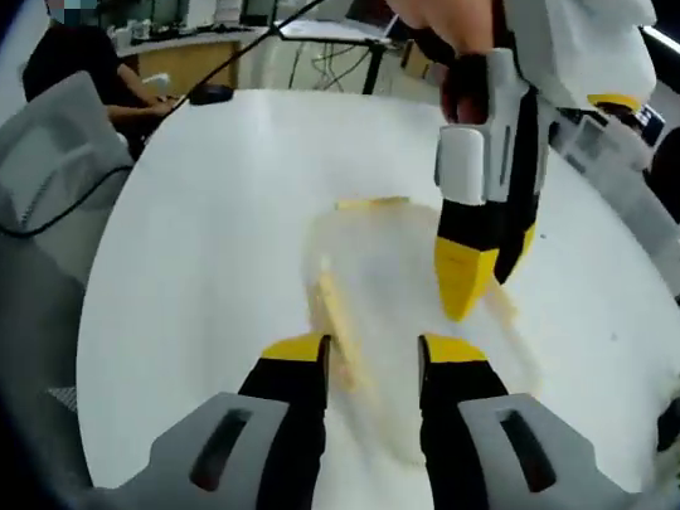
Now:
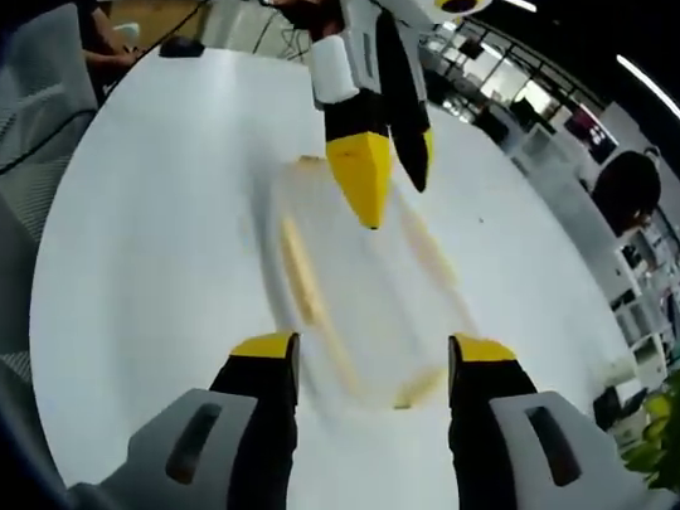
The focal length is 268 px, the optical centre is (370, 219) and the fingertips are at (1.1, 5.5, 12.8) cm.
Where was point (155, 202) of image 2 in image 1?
[197, 257]
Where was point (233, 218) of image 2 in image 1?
[276, 267]
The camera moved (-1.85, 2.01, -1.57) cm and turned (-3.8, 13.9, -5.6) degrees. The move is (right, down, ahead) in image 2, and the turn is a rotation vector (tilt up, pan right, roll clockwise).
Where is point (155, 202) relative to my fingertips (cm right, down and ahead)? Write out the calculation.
In image 1: (197, 257)
Lens distortion: too large to triangulate
Depth ≈ 17.7 cm
Right of the camera ≈ -18.8 cm
Down from the camera ≈ -1.5 cm
Offset = (right, down, depth) − fingertips = (-18.8, -1.5, 17.7) − (1.1, 5.5, 12.8) = (-19.9, -7.0, 4.9) cm
Between the fingers? no
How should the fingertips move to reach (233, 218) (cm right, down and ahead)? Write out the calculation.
In image 1: (276, 267)
Lens distortion: too large to triangulate
Depth ≈ 21.3 cm
Right of the camera ≈ -12.0 cm
Down from the camera ≈ -0.1 cm
Offset = (right, down, depth) − fingertips = (-12.0, -0.1, 21.3) − (1.1, 5.5, 12.8) = (-13.1, -5.6, 8.5) cm
Between the fingers? no
